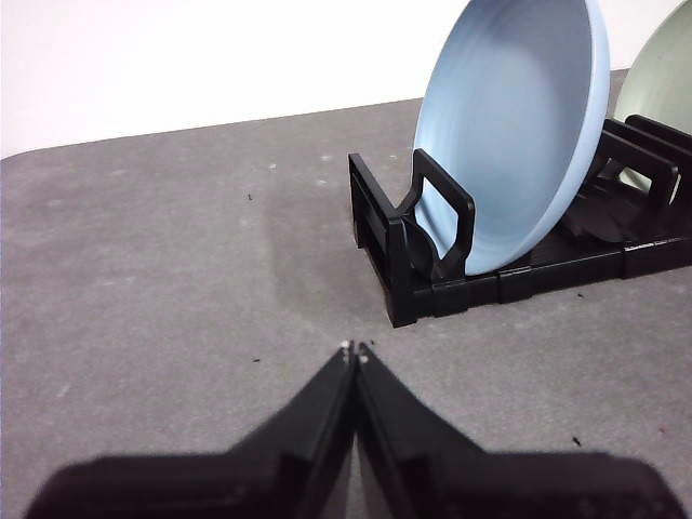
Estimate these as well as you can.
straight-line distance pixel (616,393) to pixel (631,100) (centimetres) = 28.8
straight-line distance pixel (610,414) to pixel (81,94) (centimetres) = 73.9
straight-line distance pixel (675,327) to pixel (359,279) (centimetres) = 20.7
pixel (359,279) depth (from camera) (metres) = 0.373
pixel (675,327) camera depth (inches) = 12.0
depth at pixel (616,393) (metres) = 0.265
